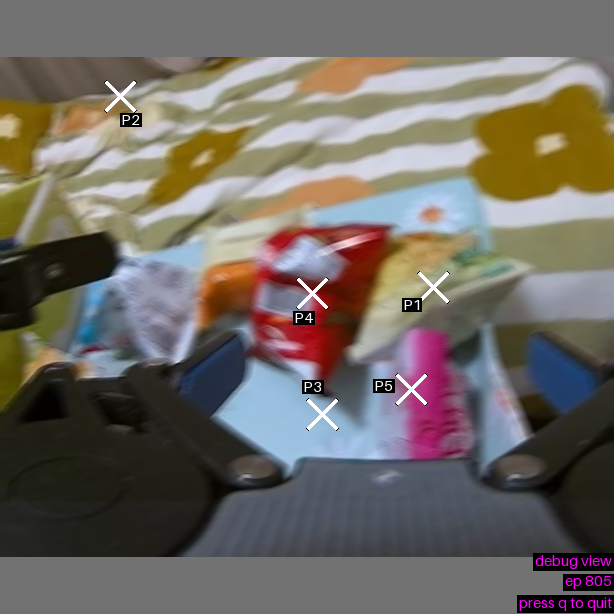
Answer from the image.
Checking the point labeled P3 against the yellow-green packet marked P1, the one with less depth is the yellow-green packet marked P1.
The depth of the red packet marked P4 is 28.2 cm.
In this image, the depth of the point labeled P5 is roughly 21.2 cm.
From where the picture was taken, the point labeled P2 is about 132.7 cm away.
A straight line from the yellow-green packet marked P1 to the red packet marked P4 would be 7.6 cm long.
